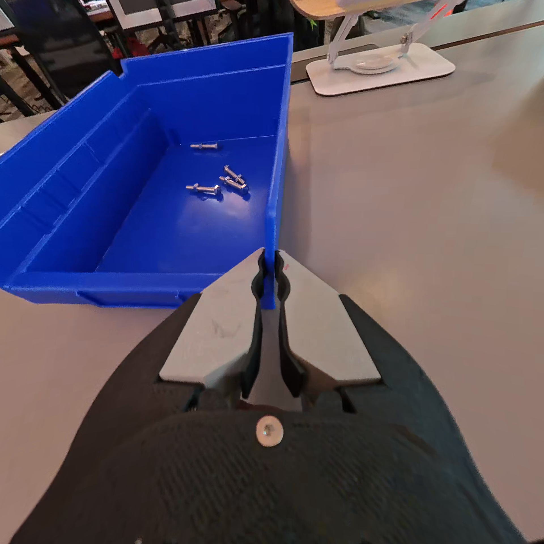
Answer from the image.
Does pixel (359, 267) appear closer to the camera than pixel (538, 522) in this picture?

no

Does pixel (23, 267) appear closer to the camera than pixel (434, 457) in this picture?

no

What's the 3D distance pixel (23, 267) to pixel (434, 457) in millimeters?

258 millimetres

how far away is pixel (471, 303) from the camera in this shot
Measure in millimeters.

170 millimetres

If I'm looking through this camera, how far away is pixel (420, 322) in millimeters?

167 millimetres

